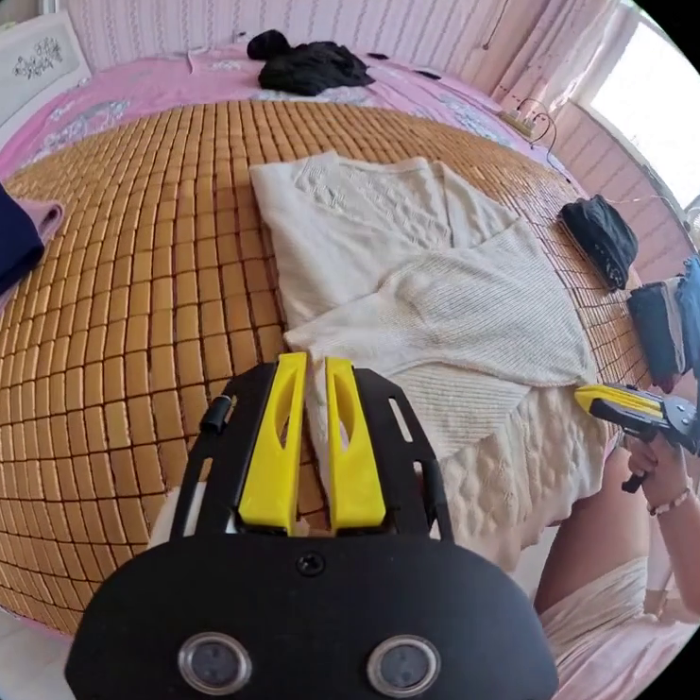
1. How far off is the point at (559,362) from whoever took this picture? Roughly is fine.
30 cm
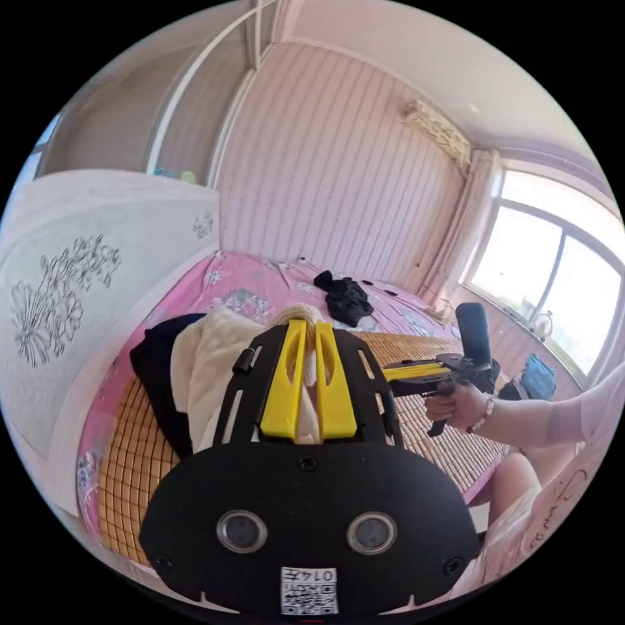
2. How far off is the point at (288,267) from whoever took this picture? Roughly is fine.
154 cm
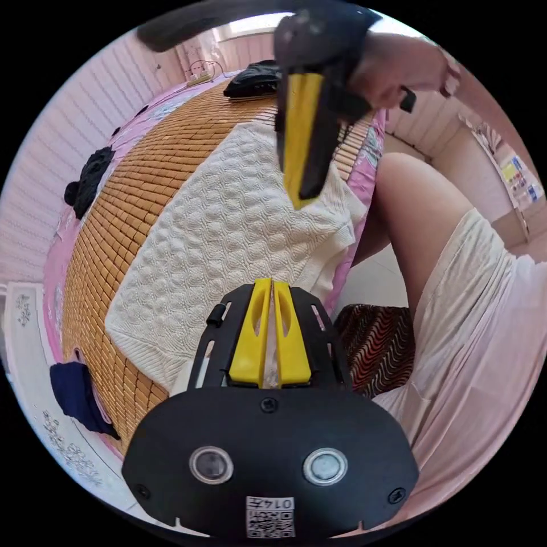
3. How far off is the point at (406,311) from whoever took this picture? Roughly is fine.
26 cm
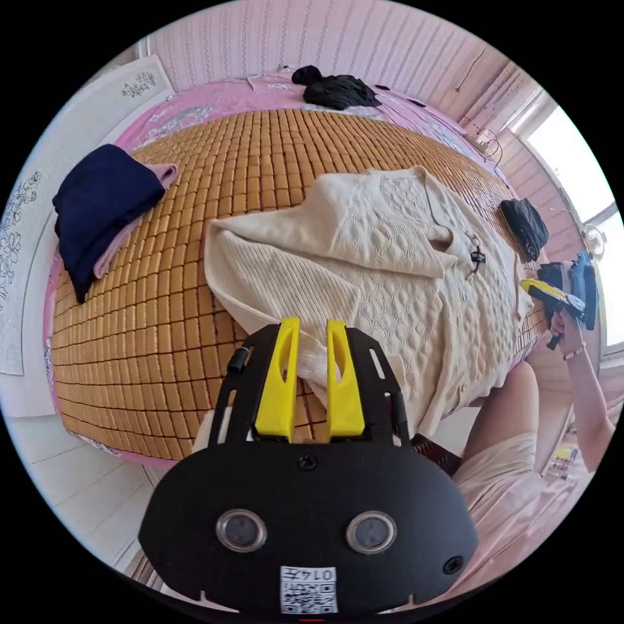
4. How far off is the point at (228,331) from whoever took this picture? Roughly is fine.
21 cm
